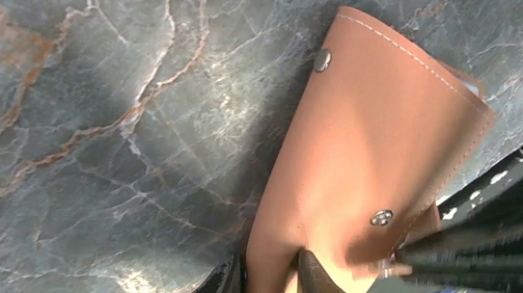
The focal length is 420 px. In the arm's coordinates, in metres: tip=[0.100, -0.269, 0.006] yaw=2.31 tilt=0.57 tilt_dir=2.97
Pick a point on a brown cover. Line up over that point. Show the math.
Brown cover: at (393, 121)
Spot straight below the gripper: (267, 259)
Gap right in the image: about 0.040 m
Gap up in the image: about 0.048 m
Image right, in the arm's axes = (cos(yaw), sin(yaw)) = (cos(2.31), sin(2.31)) = (-0.674, 0.739)
Image up, in the arm's axes = (-sin(yaw), cos(yaw)) = (-0.739, -0.674)
Move = gap right * image right + gap up * image up = 0.040 * (-0.674, 0.739) + 0.048 * (-0.739, -0.674) = (-0.062, -0.003) m
New position = tip + move = (0.100, -0.269) + (-0.062, -0.003) = (0.038, -0.272) m
Distance to move = sqrt((-0.062)^2 + (-0.003)^2) = 0.062 m
Lined up already (within 0.02 m)? 0.062 >= 0.02, so no
